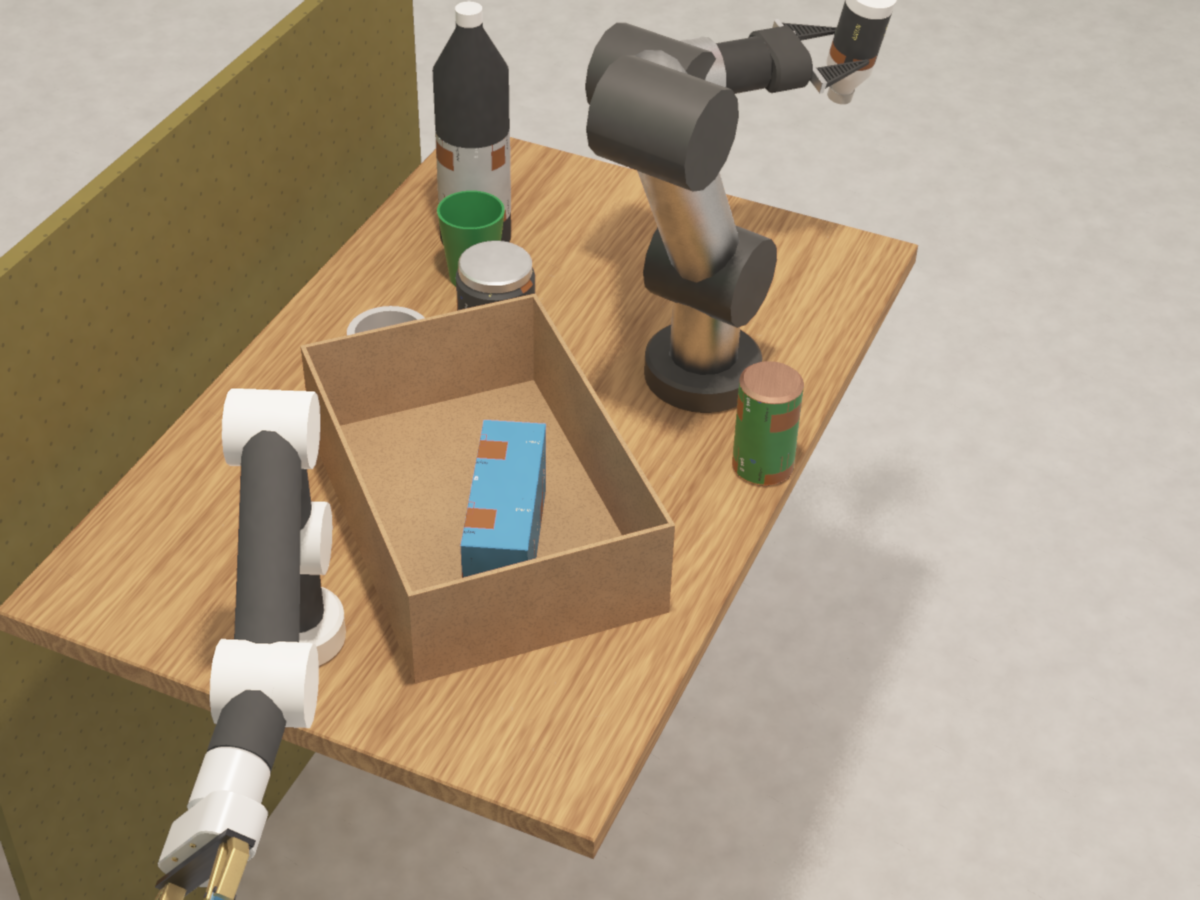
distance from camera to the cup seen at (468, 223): 2.2m
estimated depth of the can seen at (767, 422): 1.9m
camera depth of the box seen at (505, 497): 1.8m
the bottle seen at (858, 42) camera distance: 2.0m
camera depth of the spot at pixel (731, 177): 4.0m
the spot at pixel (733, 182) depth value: 4.0m
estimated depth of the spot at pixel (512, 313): 2.0m
